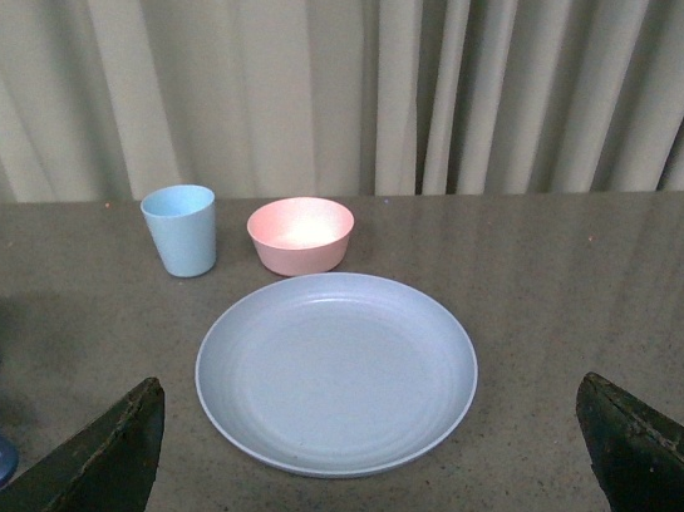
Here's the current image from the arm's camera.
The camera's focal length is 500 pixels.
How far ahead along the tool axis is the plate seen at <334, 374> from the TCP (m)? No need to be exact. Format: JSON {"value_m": 0.24}
